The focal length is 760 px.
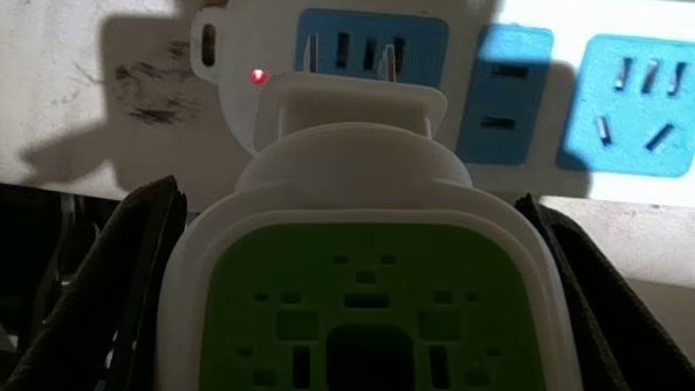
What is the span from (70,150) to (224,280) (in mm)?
182

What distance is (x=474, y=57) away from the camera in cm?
21.9

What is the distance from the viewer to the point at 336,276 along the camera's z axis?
8.5cm

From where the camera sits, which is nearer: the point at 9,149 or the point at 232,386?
the point at 232,386

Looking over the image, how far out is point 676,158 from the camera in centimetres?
23.5

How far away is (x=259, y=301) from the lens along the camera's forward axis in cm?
8.3

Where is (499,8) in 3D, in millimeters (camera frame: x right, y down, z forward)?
(41, -52, 215)

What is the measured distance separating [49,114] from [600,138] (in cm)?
17.5

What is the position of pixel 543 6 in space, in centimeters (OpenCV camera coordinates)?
(5.4, -5.2, 21.5)

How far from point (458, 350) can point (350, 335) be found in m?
0.012

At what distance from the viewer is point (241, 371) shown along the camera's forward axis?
78 millimetres

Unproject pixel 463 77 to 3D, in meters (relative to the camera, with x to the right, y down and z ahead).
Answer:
(0.033, -0.034, 0.220)

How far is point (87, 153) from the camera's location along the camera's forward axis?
0.807 ft

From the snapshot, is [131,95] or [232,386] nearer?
[232,386]

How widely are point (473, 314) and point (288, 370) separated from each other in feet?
0.071

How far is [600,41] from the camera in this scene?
22.0 centimetres

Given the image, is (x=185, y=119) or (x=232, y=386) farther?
(x=185, y=119)

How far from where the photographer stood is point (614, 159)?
0.768 feet

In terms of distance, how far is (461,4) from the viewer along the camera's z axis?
214 mm

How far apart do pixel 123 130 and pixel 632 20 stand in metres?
0.158

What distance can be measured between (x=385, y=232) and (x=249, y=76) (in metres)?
0.135
